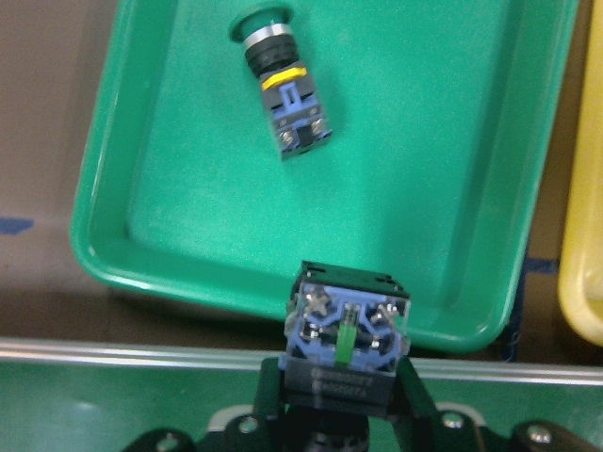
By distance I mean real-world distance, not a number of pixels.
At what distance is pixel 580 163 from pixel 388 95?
0.380 ft

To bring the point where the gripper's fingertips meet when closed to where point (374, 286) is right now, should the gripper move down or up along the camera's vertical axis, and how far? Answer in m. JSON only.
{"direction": "up", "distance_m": 0.038}

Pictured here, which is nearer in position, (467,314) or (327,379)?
(327,379)

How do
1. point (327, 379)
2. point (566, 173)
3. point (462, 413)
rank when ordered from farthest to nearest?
point (566, 173) > point (327, 379) > point (462, 413)

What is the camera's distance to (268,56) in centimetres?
23.7

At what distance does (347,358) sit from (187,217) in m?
0.158

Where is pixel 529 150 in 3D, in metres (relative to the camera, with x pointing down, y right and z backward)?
(-0.044, 0.130, -0.251)

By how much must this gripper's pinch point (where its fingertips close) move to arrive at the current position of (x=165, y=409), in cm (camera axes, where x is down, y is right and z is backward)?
(2.5, -7.4, -3.8)

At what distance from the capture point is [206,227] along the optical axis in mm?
264

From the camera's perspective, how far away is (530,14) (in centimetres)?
26.3

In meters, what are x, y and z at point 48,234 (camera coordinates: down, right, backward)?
(0.005, -0.153, -0.263)

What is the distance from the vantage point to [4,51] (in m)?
0.260

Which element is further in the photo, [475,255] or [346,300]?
[475,255]

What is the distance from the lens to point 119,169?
0.818 feet

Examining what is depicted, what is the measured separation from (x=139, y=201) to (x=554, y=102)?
24.6 cm

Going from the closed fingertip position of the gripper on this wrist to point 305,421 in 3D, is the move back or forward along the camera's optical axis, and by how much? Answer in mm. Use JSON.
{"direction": "back", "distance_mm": 24}

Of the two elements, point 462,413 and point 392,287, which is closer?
point 462,413

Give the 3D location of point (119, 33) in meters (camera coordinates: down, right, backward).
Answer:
(-0.105, -0.101, -0.239)

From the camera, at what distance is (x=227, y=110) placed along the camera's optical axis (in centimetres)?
26.5

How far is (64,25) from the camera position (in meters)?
0.261

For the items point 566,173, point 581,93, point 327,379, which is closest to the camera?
point 327,379

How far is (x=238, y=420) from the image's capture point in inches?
4.44

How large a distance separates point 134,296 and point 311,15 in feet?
0.663

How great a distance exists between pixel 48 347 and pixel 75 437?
0.042 metres

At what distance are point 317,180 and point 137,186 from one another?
0.108 meters

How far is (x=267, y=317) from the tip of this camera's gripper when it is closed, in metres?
0.113

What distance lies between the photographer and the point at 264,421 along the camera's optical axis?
11.4 cm
